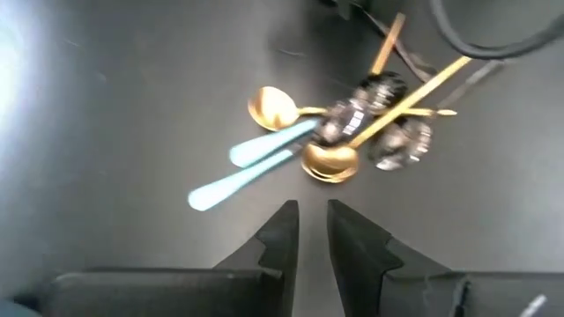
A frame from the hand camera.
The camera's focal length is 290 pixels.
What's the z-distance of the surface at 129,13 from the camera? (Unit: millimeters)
approximately 305 mm
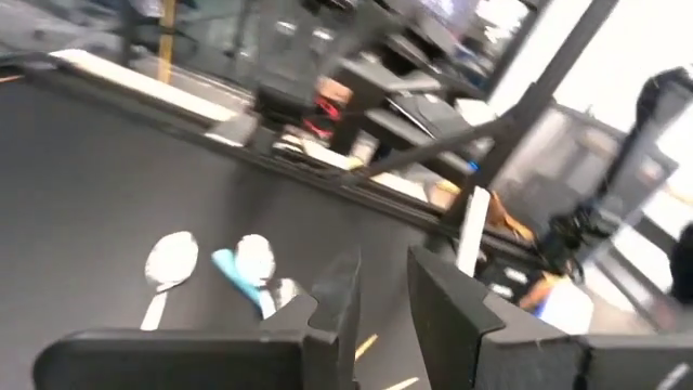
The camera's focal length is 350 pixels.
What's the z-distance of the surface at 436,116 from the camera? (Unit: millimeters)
approximately 1023 mm
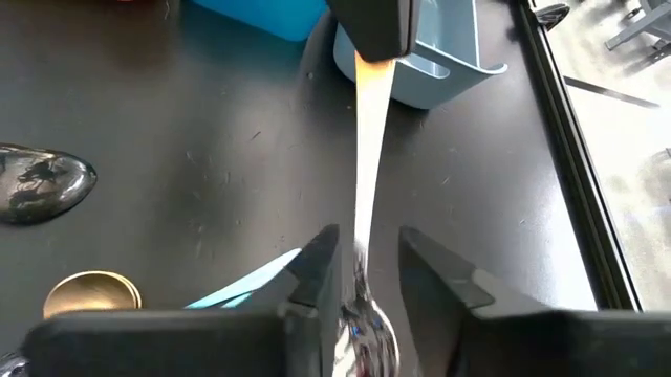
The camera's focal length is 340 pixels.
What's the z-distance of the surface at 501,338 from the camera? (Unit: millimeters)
approximately 51 mm
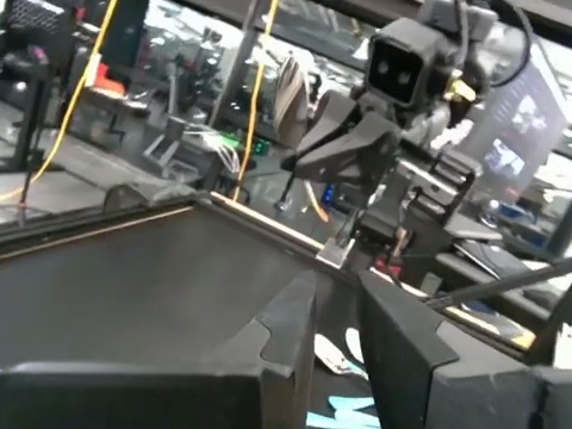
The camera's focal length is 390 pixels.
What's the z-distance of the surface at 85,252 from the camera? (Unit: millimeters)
approximately 464 mm
